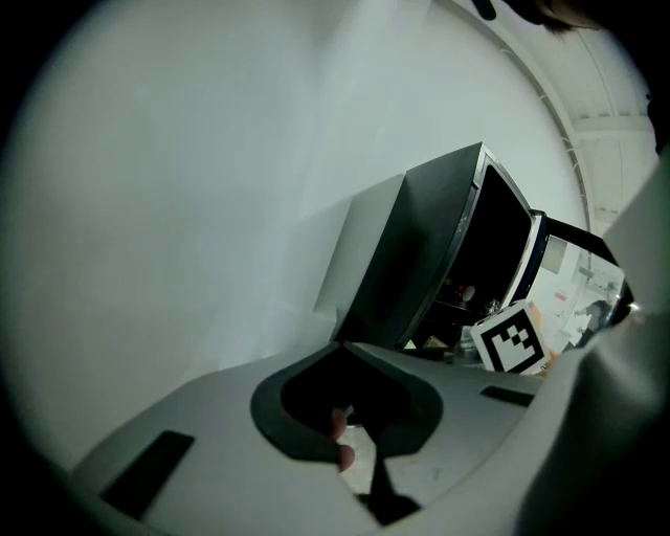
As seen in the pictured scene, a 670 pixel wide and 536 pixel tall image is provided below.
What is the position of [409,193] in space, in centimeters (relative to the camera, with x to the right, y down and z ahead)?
(25.3, -25.3, 49.5)

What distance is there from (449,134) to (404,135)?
0.817ft

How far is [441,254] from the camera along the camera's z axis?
0.300 metres

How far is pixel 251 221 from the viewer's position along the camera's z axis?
0.430 m

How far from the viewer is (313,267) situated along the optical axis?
1.867ft

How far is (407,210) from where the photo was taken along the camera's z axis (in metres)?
0.482

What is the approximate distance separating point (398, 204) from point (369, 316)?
42.8cm

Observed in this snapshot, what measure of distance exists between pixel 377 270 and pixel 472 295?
14.56 inches

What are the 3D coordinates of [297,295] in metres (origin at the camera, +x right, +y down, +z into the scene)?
(-0.152, 0.117, 0.595)

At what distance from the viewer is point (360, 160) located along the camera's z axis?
47.5cm

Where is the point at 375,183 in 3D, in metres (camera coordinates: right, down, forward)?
(0.148, -0.320, 0.569)

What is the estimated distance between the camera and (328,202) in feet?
1.664

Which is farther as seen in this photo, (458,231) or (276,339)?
(276,339)

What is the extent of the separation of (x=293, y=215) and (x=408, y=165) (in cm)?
50.0

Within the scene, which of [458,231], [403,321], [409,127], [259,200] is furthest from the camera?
[409,127]

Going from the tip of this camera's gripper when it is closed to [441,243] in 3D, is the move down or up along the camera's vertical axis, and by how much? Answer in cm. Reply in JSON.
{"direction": "up", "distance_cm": 10.2}

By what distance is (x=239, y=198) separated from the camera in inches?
15.52

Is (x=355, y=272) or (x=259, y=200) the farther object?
(x=355, y=272)

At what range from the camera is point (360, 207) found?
0.595m

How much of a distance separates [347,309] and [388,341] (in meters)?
0.358

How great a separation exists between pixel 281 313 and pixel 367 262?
1.363 ft

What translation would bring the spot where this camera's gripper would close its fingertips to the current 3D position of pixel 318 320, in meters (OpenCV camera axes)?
(-0.083, 0.173, 0.513)

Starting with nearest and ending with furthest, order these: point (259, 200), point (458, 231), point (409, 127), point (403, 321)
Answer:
point (458, 231)
point (403, 321)
point (259, 200)
point (409, 127)

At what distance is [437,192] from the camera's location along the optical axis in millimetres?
356

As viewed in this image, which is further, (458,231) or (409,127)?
(409,127)

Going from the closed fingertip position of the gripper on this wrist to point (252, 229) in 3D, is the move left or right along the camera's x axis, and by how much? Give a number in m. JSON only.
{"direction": "left", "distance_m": 0.263}

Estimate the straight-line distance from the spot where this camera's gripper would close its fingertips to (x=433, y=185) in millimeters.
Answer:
459
